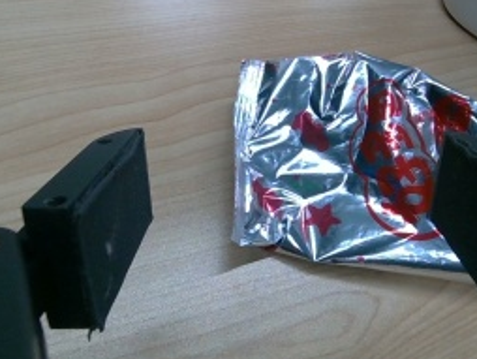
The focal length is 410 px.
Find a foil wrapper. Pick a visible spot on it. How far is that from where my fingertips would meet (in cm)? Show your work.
Where the fingertips would meet: at (284, 144), depth ≈ 10.8 cm
Foil wrapper: at (344, 117), depth ≈ 18.4 cm
Ahead = object depth − fingertip depth = 18.4 − 10.8 = 7.6 cm
Right of the fingertips ≈ 3.0 cm
Down from the fingertips ≈ -1.5 cm
Total distance = √(ahead² + right² + down²) = √(7.6² + 3.0² + (-1.5)²) = 8.3 cm
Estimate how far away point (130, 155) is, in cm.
9.5
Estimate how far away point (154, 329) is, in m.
0.143
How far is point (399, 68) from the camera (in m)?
0.190
